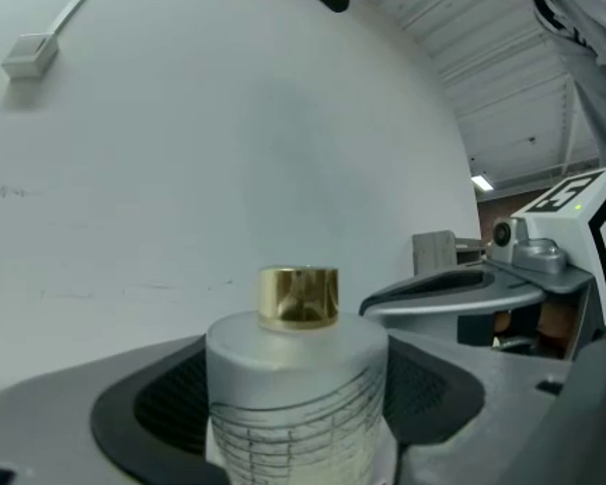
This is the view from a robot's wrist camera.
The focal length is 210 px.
<question>Checking: how far is the short gold cylindrical cap at (299, 296) from my camera right now (mm)?</question>
<answer>71</answer>
<question>I need to know which is nearer the camera, the spot at (187, 234) or the spot at (349, 286).</question>
<answer>spot at (187, 234)</answer>
<question>Between the spot at (163, 147) and the spot at (390, 166), what's closest to the camera?</question>
<answer>spot at (163, 147)</answer>
<question>What's the as-the-crow-flies distance from the spot at (349, 286) to the short gold cylindrical cap at (299, 296) (mm)?</question>
<answer>421</answer>
<question>Which object lies further away from the lens, the spot at (389, 62) or the spot at (288, 108)?</question>
<answer>spot at (389, 62)</answer>
